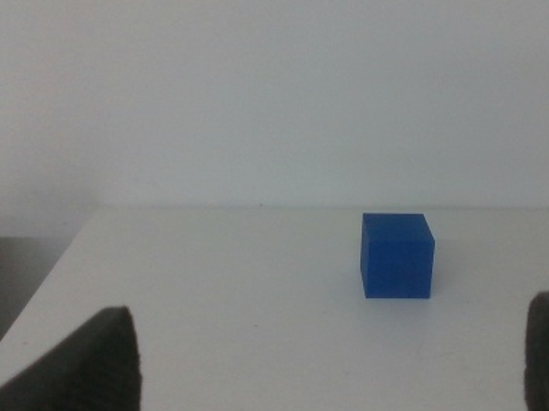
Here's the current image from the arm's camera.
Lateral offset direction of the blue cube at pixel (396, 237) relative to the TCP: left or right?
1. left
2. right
2
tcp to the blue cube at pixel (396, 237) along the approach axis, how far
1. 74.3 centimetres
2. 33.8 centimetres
2
